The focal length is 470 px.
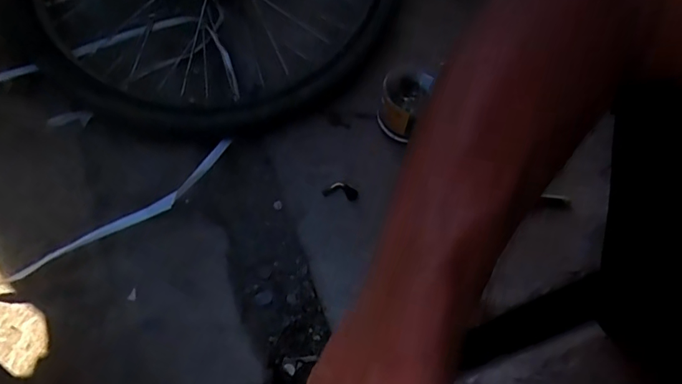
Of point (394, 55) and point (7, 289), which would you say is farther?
point (394, 55)

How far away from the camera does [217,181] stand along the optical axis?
2.069ft

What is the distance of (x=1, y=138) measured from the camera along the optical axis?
63.2 cm

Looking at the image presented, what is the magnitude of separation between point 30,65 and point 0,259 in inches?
10.70

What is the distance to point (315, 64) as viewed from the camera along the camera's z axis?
2.142 ft

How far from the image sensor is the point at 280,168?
62.5cm

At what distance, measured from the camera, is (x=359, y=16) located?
0.670 meters

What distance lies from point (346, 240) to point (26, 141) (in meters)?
0.453

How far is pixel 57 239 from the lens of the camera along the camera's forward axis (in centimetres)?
57.8

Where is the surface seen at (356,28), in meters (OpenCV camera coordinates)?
(0.022, -0.230, 0.661)

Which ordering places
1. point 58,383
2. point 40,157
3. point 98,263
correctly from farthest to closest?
1. point 40,157
2. point 98,263
3. point 58,383

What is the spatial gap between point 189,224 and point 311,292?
0.570 ft

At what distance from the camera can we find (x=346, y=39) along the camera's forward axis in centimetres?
66.2

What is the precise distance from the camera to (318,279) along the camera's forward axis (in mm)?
569

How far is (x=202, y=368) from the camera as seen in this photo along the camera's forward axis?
52.2 centimetres

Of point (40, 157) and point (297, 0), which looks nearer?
point (40, 157)

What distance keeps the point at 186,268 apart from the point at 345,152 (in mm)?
250

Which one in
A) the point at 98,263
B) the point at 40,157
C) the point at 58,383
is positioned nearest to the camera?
the point at 58,383

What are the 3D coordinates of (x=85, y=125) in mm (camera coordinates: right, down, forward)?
(-355, -92, 650)

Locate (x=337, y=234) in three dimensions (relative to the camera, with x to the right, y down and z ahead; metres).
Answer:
(-0.004, 0.054, 0.587)

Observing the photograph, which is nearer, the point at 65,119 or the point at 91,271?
the point at 91,271

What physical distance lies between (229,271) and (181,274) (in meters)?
0.056

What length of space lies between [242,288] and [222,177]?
15.5 centimetres
